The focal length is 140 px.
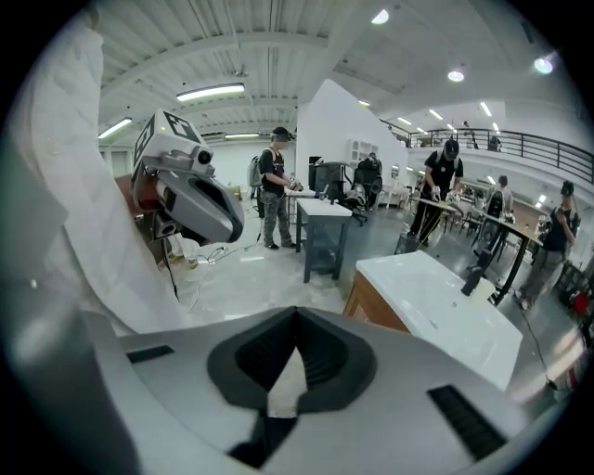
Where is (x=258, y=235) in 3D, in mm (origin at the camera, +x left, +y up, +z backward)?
(722, 10, -2470)

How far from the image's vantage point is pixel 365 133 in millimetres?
3393

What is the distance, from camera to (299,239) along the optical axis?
1943 mm

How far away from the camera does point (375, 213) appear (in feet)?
11.246

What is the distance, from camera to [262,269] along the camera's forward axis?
5.350 ft

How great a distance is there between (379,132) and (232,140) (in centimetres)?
497.1

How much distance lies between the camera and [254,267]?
5.429ft

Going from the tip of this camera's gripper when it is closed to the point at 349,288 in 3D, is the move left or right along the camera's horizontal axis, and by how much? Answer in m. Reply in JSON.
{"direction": "right", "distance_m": 0.549}

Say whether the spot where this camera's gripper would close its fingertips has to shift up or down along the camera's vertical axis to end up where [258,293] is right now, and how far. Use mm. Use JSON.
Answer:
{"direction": "down", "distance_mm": 516}

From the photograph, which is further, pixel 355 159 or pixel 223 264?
pixel 355 159

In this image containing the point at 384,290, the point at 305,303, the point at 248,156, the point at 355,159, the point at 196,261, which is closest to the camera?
the point at 384,290

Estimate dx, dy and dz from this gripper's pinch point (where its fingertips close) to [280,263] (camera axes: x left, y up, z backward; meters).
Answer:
(0.218, -0.305, -1.638)

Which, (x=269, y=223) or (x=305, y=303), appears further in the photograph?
(x=269, y=223)

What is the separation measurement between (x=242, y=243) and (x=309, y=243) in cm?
137.4

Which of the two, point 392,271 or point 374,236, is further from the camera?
point 374,236

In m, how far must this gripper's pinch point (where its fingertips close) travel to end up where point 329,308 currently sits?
1.246

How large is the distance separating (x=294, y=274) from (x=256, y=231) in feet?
4.599

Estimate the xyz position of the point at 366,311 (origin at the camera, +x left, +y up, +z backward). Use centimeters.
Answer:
(-24.8, -27.8, -44.8)

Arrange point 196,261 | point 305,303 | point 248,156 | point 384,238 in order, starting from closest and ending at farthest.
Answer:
1. point 305,303
2. point 196,261
3. point 384,238
4. point 248,156

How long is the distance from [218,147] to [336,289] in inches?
225.41

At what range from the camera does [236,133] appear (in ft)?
13.199

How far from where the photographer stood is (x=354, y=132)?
3.296 metres

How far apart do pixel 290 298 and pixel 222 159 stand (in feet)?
17.529

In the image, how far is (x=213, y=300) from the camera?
3.766ft

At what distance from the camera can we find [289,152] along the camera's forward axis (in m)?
4.648

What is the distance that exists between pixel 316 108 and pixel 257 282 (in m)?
3.747

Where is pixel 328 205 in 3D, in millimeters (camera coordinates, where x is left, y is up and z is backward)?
(-313, 320, -1443)
